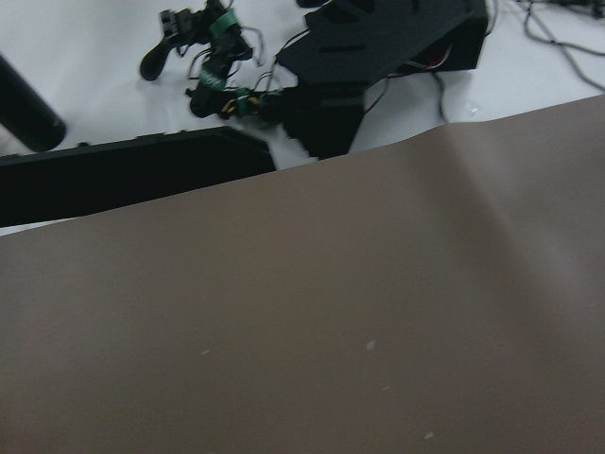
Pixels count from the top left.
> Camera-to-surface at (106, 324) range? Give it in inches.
14.8 in.
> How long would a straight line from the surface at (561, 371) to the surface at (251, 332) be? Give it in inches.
9.2 in.
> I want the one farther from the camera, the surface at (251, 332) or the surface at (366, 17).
The surface at (366, 17).
